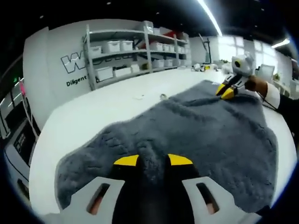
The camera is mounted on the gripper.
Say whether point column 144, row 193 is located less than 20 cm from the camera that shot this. yes
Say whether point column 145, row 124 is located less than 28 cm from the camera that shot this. yes
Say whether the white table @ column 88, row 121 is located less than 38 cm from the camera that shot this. yes
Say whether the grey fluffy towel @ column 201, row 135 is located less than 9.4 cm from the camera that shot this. no
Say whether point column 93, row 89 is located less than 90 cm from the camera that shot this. no
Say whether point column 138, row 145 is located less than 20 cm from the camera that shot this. yes
